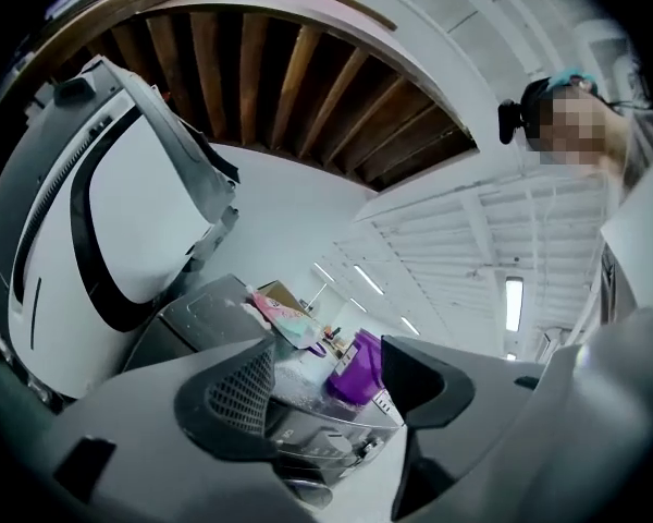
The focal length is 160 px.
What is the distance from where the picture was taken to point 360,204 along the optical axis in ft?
6.10

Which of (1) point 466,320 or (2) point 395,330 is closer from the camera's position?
(1) point 466,320

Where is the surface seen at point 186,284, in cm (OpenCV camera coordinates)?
(-110.3, 19.0, 106.6)

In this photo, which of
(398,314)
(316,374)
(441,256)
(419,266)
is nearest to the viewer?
(316,374)

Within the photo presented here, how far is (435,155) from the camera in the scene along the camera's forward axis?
1.12 metres

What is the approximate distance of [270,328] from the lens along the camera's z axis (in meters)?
0.43

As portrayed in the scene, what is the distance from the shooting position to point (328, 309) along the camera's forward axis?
638.4 cm

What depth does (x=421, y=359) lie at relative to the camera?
0.06 m

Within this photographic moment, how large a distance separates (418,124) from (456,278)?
226.0 centimetres

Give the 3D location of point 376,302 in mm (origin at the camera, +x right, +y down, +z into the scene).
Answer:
(1638, 1361, 5245)

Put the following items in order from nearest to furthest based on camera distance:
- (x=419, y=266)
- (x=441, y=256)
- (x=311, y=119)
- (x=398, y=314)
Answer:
(x=311, y=119) → (x=441, y=256) → (x=419, y=266) → (x=398, y=314)

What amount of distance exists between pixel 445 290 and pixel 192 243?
343.4 cm

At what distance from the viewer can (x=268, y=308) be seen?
49.7 centimetres

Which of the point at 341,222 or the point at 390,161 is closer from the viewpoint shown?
the point at 390,161

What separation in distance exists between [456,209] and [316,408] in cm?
200.3

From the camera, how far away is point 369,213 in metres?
2.11

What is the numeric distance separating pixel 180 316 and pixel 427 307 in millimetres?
4341

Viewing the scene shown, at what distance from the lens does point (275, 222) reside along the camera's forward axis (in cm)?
146.0

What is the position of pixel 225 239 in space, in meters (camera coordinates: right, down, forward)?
(-0.866, -0.189, 1.279)

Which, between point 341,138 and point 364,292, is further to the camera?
point 364,292

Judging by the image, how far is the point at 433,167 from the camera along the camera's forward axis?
116.3 cm

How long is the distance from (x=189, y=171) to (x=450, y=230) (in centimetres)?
227.2

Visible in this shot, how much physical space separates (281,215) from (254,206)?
26.0 cm
